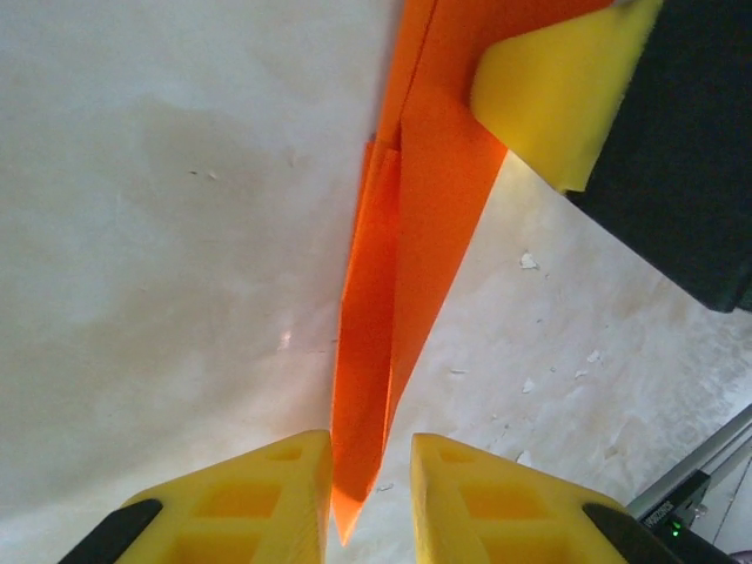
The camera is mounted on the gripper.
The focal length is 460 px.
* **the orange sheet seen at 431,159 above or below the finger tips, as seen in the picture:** Above.
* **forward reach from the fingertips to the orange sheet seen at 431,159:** 4 cm.
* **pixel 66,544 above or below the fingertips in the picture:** Below.
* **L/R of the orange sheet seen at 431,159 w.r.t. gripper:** Right.
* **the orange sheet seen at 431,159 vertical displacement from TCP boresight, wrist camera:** Up by 5 cm.
